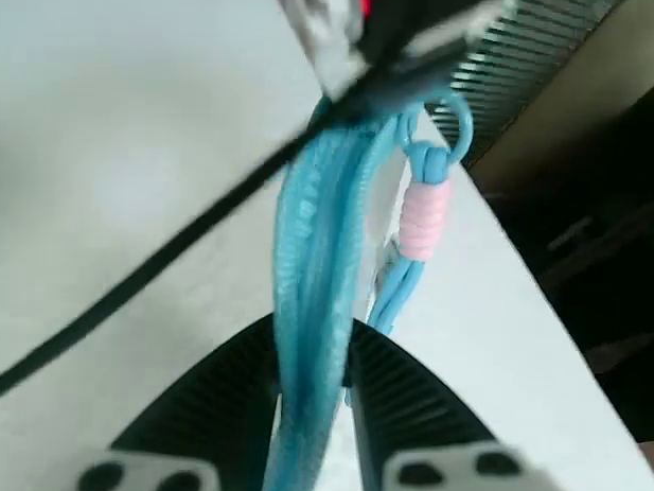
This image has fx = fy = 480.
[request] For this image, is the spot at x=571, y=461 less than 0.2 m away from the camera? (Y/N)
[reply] N
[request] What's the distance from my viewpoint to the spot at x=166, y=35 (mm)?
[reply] 456 mm
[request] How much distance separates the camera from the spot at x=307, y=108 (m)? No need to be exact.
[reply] 0.48 m
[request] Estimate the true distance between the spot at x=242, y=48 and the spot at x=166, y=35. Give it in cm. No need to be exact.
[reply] 7 cm
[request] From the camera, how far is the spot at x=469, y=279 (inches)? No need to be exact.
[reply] 17 in
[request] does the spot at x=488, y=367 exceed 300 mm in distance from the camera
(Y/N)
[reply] Y
